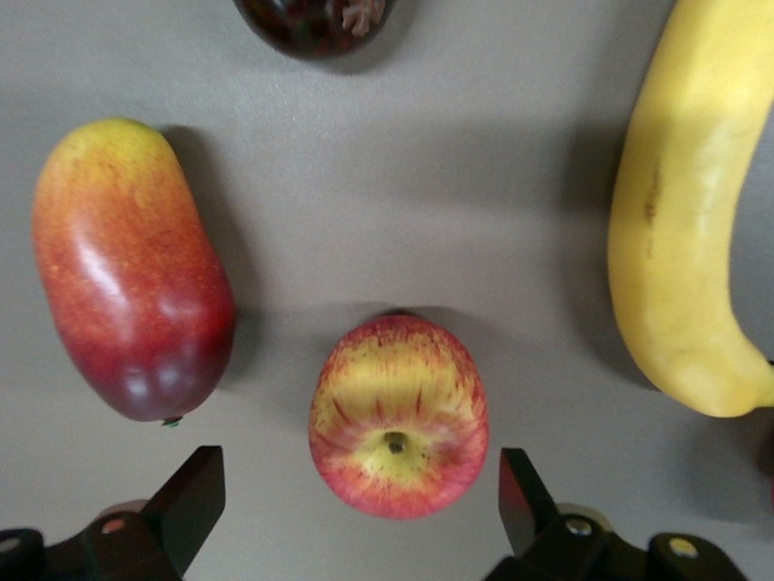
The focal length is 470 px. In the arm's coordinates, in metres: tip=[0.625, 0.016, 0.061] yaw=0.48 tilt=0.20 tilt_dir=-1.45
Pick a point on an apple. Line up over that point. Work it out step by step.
Apple: at (399, 423)
Spot straight below the gripper: (363, 465)
Gap right in the image ~ 0.014 m
Gap up in the image ~ 0.019 m
Image right, in the arm's axes = (cos(yaw), sin(yaw)) = (cos(0.48), sin(0.48)) = (0.887, 0.462)
Image up, in the arm's axes = (-sin(yaw), cos(yaw)) = (-0.462, 0.887)
Move = gap right * image right + gap up * image up = 0.014 * (0.887, 0.462) + 0.019 * (-0.462, 0.887) = (0.004, 0.023) m
Goal = tip + move = (0.625, 0.016) + (0.004, 0.023) = (0.629, 0.039) m
Distance to move = sqrt(0.004**2 + 0.023**2) = 0.023 m
Lined up before the move (within 0.02 m)? 0.023 >= 0.02, so no
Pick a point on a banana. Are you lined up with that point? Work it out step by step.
Banana: at (699, 115)
Spot straight below the gripper: (363, 465)
Gap right in the image ~ 0.111 m
Gap up in the image ~ 0.118 m
Image right, in the arm's axes = (cos(yaw), sin(yaw)) = (cos(0.48), sin(0.48)) = (0.887, 0.462)
Image up, in the arm's axes = (-sin(yaw), cos(yaw)) = (-0.462, 0.887)
Move = gap right * image right + gap up * image up = 0.111 * (0.887, 0.462) + 0.118 * (-0.462, 0.887) = (0.044, 0.156) m
Goal = tip + move = (0.625, 0.016) + (0.044, 0.156) = (0.669, 0.172) m
Distance to move = sqrt(0.044**2 + 0.156**2) = 0.162 m
Lined up (within 0.02 m)? 0.162 >= 0.02, so no
